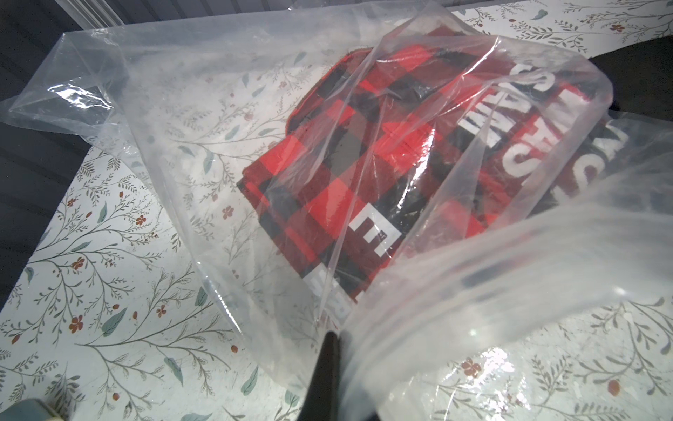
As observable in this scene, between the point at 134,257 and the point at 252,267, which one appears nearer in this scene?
the point at 252,267

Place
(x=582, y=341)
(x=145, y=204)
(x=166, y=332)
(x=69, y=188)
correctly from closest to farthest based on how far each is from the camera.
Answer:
(x=582, y=341), (x=166, y=332), (x=145, y=204), (x=69, y=188)

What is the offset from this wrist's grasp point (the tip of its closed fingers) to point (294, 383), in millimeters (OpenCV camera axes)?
(-38, 101, 123)

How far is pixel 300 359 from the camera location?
0.223 m

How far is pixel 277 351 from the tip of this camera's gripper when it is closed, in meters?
0.167

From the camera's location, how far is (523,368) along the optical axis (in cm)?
19.7

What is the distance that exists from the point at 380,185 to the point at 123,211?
1.214 feet

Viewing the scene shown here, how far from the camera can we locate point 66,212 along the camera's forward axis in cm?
34.9

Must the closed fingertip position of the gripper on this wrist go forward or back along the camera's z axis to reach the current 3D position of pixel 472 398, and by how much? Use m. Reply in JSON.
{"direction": "forward", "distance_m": 0.100}

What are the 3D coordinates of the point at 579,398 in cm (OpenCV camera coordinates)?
(19.2, 13.9, 18.4)

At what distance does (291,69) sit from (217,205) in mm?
243

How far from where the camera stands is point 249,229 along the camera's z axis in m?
0.290

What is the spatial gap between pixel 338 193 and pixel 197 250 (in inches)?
8.18

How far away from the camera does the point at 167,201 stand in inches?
12.81

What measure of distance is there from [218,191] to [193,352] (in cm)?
17.8

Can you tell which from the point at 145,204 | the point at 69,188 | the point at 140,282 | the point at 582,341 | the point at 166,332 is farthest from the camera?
the point at 69,188

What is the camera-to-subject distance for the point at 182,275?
28.1 centimetres

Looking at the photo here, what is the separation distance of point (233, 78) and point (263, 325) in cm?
37.2

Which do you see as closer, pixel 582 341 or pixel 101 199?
pixel 582 341

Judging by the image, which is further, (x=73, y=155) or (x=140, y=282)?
(x=73, y=155)

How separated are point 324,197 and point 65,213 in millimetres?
419

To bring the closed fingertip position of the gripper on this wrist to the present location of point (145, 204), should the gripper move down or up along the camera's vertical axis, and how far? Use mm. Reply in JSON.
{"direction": "up", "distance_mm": 57}

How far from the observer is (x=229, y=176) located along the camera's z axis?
327 mm

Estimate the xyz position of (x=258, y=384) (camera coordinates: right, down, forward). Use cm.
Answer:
(-7.4, 15.6, 22.4)

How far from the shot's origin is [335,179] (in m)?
0.194

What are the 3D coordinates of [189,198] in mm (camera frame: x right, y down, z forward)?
(-200, -14, 322)

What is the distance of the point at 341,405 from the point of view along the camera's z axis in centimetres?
6.2
